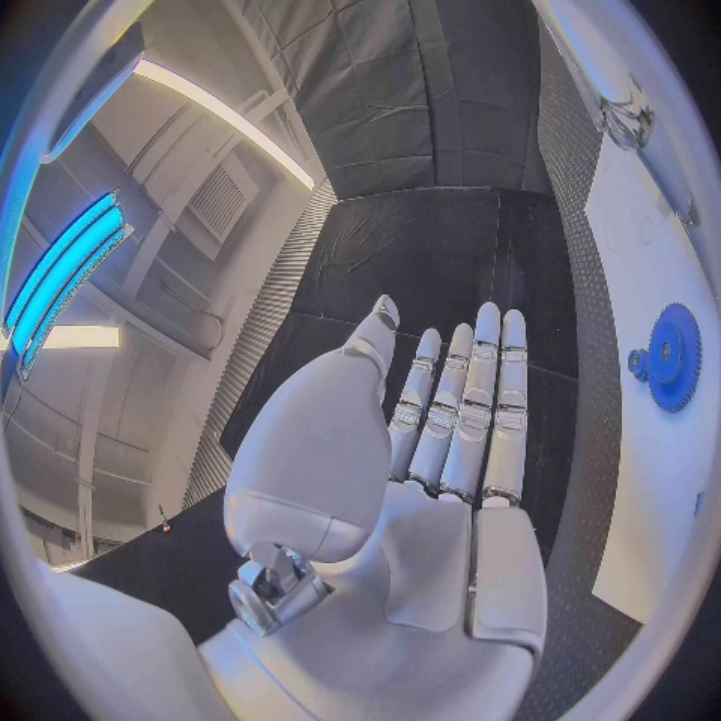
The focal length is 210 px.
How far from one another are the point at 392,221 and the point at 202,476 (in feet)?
6.046

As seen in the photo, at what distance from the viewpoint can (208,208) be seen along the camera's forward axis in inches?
53.51

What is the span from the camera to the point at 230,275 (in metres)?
1.585

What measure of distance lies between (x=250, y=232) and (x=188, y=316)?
2.804 ft

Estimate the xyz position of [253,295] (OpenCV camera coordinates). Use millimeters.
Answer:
(-975, -464, 1606)

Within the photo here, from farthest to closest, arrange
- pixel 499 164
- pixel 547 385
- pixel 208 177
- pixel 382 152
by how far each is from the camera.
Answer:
pixel 208 177, pixel 382 152, pixel 499 164, pixel 547 385

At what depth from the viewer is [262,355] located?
47.26 inches

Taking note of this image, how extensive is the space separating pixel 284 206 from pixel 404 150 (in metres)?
1.383

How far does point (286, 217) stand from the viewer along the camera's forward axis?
176.8 centimetres

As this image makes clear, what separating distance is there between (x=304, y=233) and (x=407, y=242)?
0.930 m

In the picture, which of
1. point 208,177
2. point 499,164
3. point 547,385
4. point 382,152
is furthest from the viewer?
point 208,177

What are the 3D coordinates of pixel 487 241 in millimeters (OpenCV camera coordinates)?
(557, -439, 781)

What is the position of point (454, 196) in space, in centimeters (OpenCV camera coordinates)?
(50.2, -74.5, 95.5)

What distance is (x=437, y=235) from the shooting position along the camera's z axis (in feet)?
2.979

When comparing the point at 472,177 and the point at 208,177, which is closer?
the point at 472,177

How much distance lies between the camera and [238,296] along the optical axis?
159.7 cm

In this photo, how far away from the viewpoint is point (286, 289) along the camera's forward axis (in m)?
1.321

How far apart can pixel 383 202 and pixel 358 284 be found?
554mm

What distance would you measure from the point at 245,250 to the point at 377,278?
1.451m

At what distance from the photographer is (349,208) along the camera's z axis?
51.79 inches

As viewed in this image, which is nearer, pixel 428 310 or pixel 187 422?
pixel 428 310

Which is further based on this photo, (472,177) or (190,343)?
(190,343)

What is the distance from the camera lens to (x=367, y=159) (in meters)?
1.033
